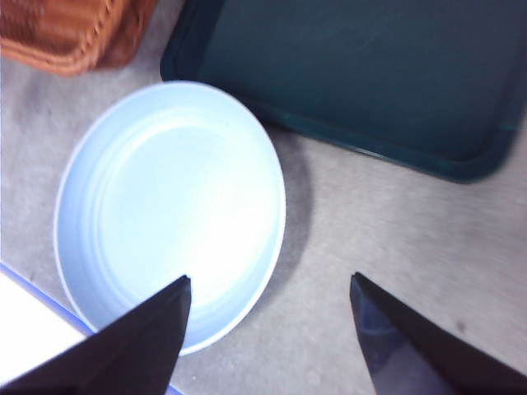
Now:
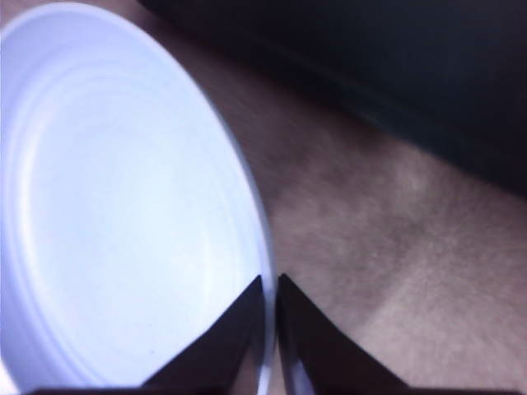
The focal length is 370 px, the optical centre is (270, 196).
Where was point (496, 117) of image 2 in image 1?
[366, 119]
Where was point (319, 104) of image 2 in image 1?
[274, 127]
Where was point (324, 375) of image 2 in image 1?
on the gripper
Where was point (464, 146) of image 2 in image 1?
[353, 136]
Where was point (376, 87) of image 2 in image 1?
[304, 112]
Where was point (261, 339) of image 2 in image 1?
on the gripper
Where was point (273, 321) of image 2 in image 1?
on the gripper
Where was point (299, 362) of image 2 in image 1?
on the gripper
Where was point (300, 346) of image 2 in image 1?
on the gripper
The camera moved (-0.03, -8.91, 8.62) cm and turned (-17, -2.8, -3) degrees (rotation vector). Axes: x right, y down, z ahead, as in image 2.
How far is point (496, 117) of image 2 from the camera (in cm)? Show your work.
Match in image 1: (366, 119)
Lens distortion: small
With the camera's turn undone = (366, 119) rotated by (17, 2.8, 3) degrees = (406, -3)
Disparity in y = -3 − 117 = -120 px
Pixels from centre = -3 − 196 = -199 px
Depth = (focal length × move down − pixels from centre × move ahead) ÷ disparity = (370 × (-8.91) − (-199) × 8.62) ÷ (-120) = (-3296.7 − (-1715.38)) ÷ (-120) = -1581.32 ÷ (-120) = 13.2 cm
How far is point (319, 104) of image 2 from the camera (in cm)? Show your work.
Match in image 1: (274, 127)
Lens distortion: small
With the camera's turn undone = (274, 127) rotated by (17, 2.8, 3) degrees = (301, 3)
Disparity in y = 3 − 104 = -101 px
Pixels from centre = 3 − 196 = -193 px
Depth = (focal length × move down − pixels from centre × move ahead) ÷ disparity = (370 × (-8.91) − (-193) × 8.62) ÷ (-101) = (-3296.7 − (-1663.66)) ÷ (-101) = -1633.04 ÷ (-101) = 16.2 cm
